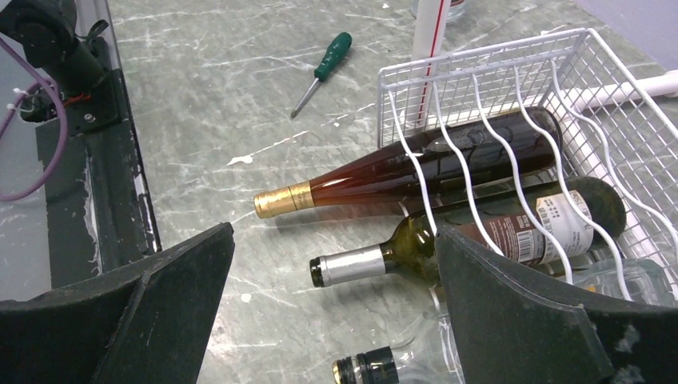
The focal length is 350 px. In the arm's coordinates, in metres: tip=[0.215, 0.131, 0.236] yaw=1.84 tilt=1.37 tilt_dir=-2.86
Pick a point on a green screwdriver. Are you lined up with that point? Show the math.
Green screwdriver: at (337, 50)
Spot straight below the gripper: (353, 317)
Offset right in the picture ≈ -0.019 m
Offset up in the picture ≈ 0.365 m
Picture right, in the arm's axes = (cos(yaw), sin(yaw)) = (cos(1.84), sin(1.84)) = (-0.266, 0.964)
Picture up, in the arm's axes = (-sin(yaw), cos(yaw)) = (-0.964, -0.266)
Move = offset right × picture right + offset up × picture up = -0.019 × (-0.266, 0.964) + 0.365 × (-0.964, -0.266) = (-0.347, -0.115) m
Goal = tip + move = (0.215, 0.131) + (-0.347, -0.115) = (-0.132, 0.016) m
Length of the move = √((-0.347)² + (-0.115)²) = 0.366 m
Lined up (within 0.02 m)? 0.366 ≥ 0.02, so no
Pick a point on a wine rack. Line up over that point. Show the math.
Wine rack: at (556, 71)
Spot straight below the gripper: (353, 317)
Offset right in the picture ≈ 0.213 m
Offset up in the picture ≈ 0.219 m
Picture right, in the arm's axes = (cos(yaw), sin(yaw)) = (cos(1.84), sin(1.84)) = (-0.266, 0.964)
Picture up, in the arm's axes = (-sin(yaw), cos(yaw)) = (-0.964, -0.266)
Move = offset right × picture right + offset up × picture up = 0.213 × (-0.266, 0.964) + 0.219 × (-0.964, -0.266) = (-0.268, 0.147) m
Goal = tip + move = (0.215, 0.131) + (-0.268, 0.147) = (-0.053, 0.278) m
Length of the move = √((-0.268)² + 0.147²) = 0.306 m
Lined up before moving (within 0.02 m)? 0.306 ≥ 0.02, so no
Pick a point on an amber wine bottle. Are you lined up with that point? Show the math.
Amber wine bottle: at (403, 255)
Spot straight below the gripper: (353, 317)
Offset right in the picture ≈ 0.049 m
Offset up in the picture ≈ 0.045 m
Picture right, in the arm's axes = (cos(yaw), sin(yaw)) = (cos(1.84), sin(1.84)) = (-0.266, 0.964)
Picture up, in the arm's axes = (-sin(yaw), cos(yaw)) = (-0.964, -0.266)
Move = offset right × picture right + offset up × picture up = 0.049 × (-0.266, 0.964) + 0.045 × (-0.964, -0.266) = (-0.056, 0.035) m
Goal = tip + move = (0.215, 0.131) + (-0.056, 0.035) = (0.159, 0.166) m
Length of the move = √((-0.056)² + 0.035²) = 0.066 m
Lined up (within 0.02 m)? 0.066 ≥ 0.02, so no
